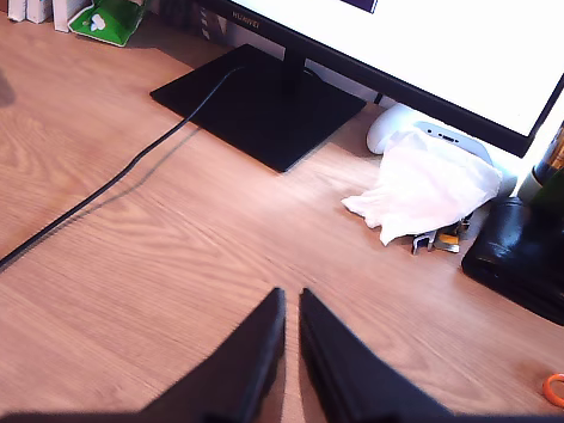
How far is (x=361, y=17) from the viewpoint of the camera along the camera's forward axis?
44.6 centimetres

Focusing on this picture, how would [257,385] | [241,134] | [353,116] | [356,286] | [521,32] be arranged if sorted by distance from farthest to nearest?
[353,116] > [241,134] > [356,286] > [521,32] > [257,385]

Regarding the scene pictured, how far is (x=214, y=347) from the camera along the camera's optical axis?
38.9cm

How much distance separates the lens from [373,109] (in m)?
0.650

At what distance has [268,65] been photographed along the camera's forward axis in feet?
2.210

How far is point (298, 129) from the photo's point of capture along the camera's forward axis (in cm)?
58.6

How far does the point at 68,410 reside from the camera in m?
0.341

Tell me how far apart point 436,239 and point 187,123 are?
0.918ft

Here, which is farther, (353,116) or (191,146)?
(353,116)

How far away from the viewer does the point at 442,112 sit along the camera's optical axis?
0.446m

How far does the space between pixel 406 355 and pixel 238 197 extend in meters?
0.202

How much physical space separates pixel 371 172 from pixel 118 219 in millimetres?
256

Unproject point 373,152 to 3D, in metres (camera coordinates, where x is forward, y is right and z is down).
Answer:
(0.583, 0.099, -0.064)

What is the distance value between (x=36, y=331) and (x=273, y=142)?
0.288m

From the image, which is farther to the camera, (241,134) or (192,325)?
(241,134)

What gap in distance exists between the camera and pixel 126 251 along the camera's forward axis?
0.437 m

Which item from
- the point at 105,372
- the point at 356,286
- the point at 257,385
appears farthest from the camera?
the point at 356,286

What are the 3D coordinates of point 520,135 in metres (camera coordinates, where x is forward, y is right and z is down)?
(0.419, 0.184, -0.059)

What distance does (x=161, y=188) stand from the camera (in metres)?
0.496

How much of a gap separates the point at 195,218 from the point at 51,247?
0.116 meters

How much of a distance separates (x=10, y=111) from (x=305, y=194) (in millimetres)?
304

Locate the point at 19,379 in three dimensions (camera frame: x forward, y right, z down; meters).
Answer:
(0.350, -0.165, 0.106)

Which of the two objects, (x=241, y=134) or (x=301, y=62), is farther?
(x=301, y=62)
